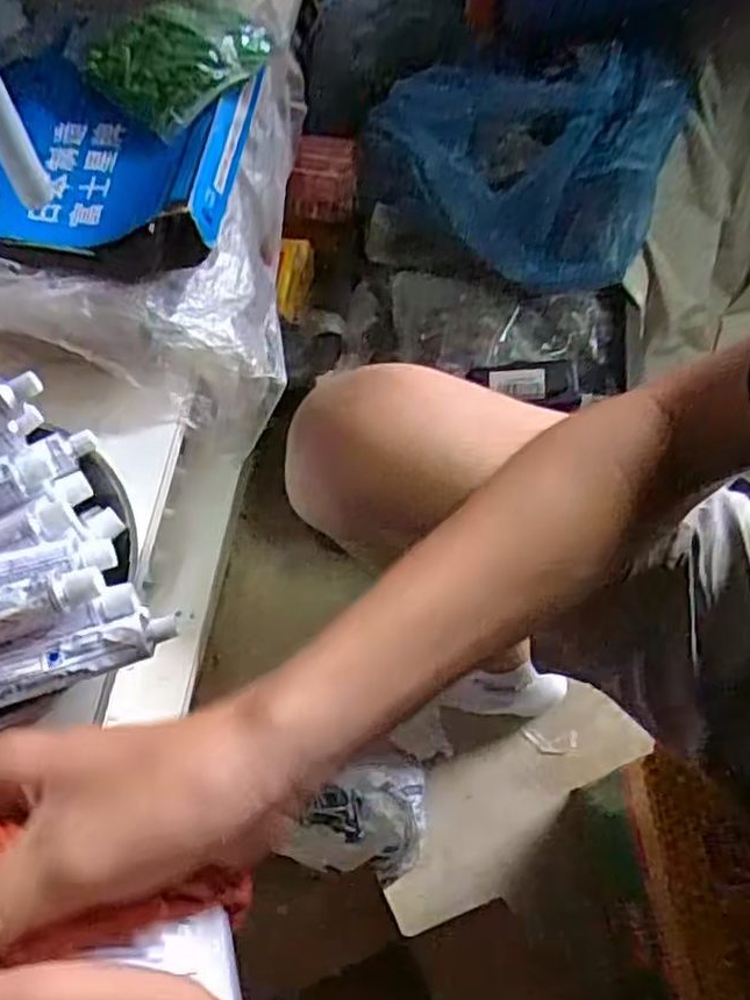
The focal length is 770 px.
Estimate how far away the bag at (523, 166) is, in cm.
76.0
